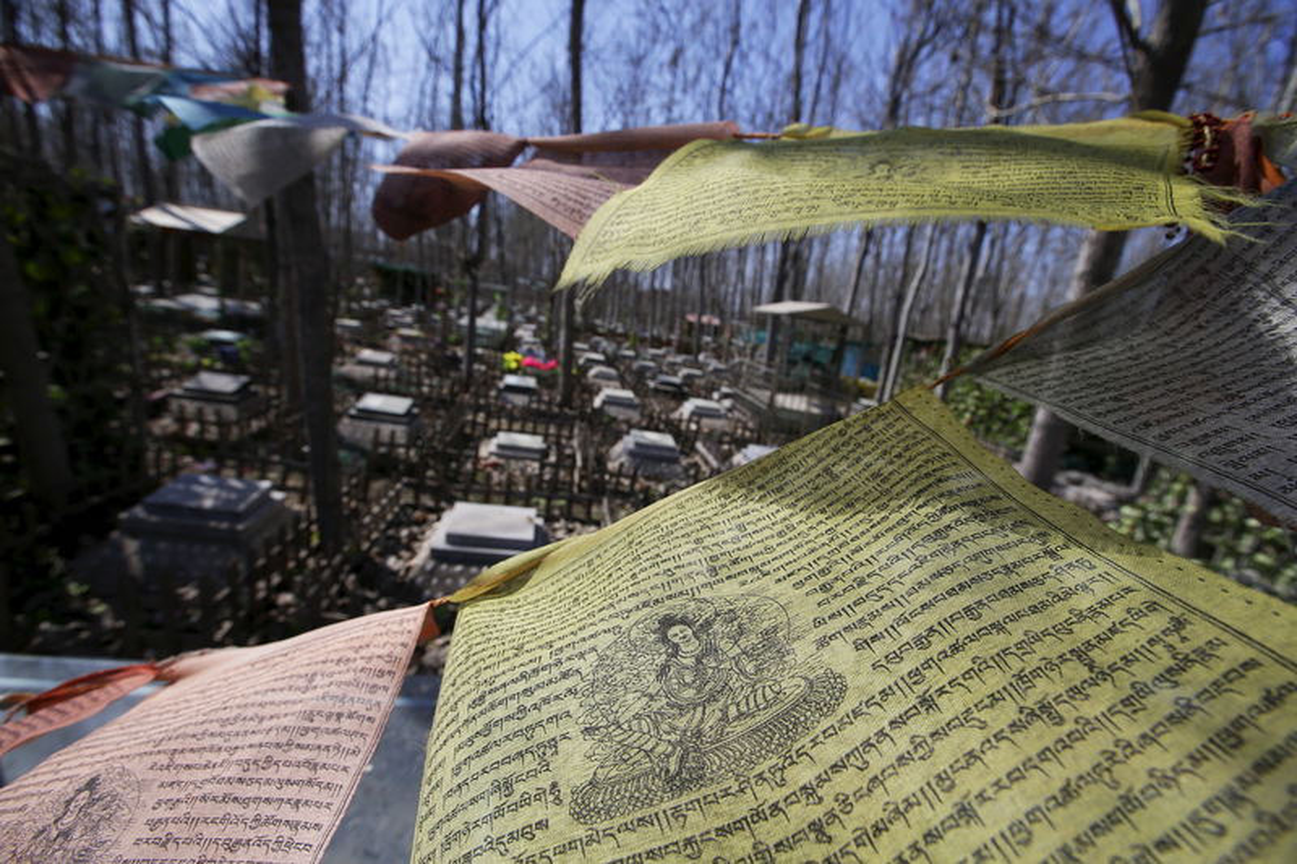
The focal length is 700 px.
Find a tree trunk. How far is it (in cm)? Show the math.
Position in the image: (1048, 420)
Edge pixels: (1035, 482), (1106, 232)
Size in pixels = sqrt((1106 - 1035)^2 + (482 - 232)^2) = 260 px
True size: about 117.4 cm
Depth = focal length * true size / size in pixels = 700 * 117.4 / 260 = 316.1 cm
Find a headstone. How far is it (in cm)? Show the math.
Position in the image: (203, 526)
Edge pixels: (128, 540), (287, 508)
Size in pixels = sqrt((287 - 128)^2 + (540 - 508)^2) = 162 px
True size: about 98.6 cm
Depth = focal length * true size / size in pixels = 700 * 98.6 / 162 = 426.0 cm
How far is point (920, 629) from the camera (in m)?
1.014
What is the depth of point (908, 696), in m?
0.983
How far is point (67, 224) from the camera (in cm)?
480.1
